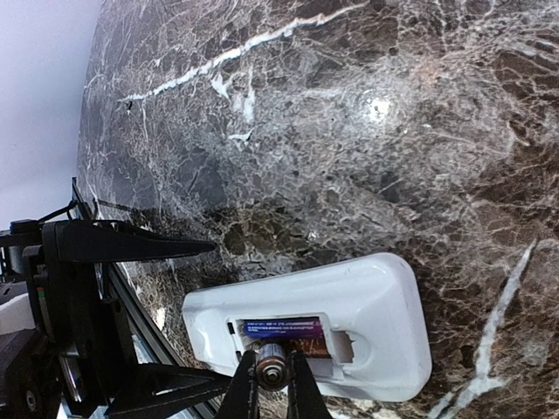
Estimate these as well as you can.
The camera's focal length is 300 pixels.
Q: Find the distance between the gold-and-black battery at <272, 376> and the point at <138, 91>.
A: about 0.248m
Q: Let me know the depth of the gold-and-black battery at <272, 376>.
A: about 0.083m
Q: How far would I have to move to get from the point at <325, 378> to the point at <405, 277> in a straight line?
A: about 0.045m
Q: Can you tell how far the point at <236, 206> is from the camera?
A: about 0.145m
Q: Checking: how far is the point at <329, 41> from my camera right now?
A: about 0.100m
Q: What's nearer the camera in this picture, the point at <325, 378> or the point at <229, 133>?
A: the point at <325, 378>
Q: Find the depth of the point at <182, 288>.
A: about 0.195m
Q: Measure the point at <236, 206> to the point at <329, 41>, straight line.
A: about 0.087m
